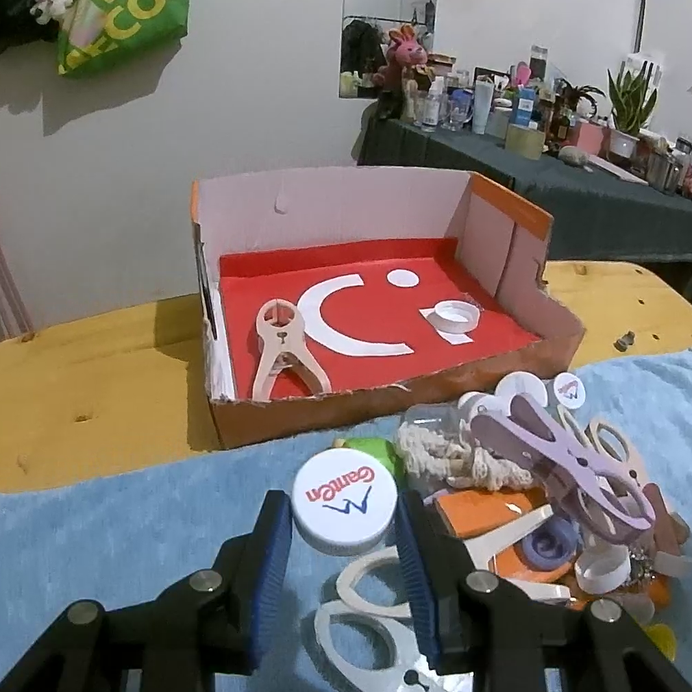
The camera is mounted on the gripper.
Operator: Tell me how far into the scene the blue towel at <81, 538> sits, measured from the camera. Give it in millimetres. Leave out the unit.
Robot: 202
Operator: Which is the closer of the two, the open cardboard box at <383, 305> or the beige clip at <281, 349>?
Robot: beige clip
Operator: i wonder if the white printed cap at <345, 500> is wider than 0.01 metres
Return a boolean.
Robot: True
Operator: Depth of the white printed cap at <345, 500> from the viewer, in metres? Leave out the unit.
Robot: 0.115
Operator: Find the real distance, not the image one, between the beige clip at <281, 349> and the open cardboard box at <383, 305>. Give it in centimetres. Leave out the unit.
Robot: 12.6
